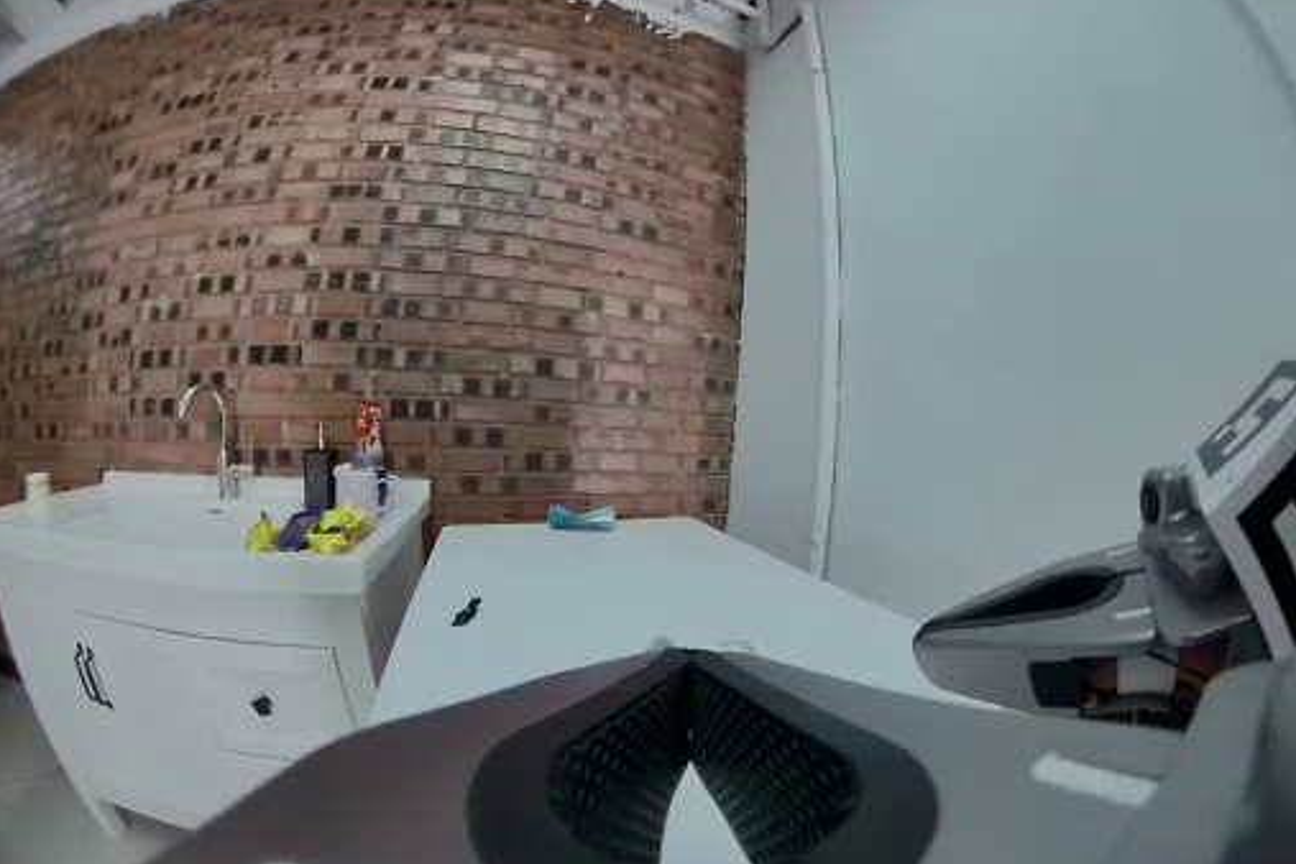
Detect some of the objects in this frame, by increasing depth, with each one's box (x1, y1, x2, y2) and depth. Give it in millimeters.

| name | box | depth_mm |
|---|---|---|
| yellow cloth | [307, 504, 368, 555] | 455 |
| white cup | [335, 463, 383, 519] | 617 |

